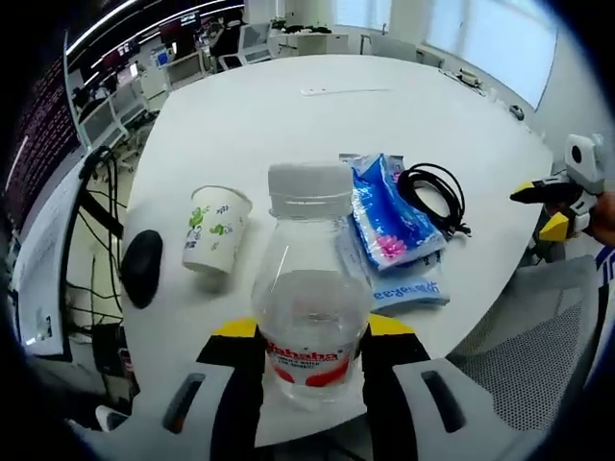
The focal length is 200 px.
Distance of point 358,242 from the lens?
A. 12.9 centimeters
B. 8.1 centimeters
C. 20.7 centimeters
C.
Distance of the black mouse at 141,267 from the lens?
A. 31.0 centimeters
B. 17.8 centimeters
B.
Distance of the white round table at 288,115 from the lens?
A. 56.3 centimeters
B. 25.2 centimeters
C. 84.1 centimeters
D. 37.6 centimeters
D.
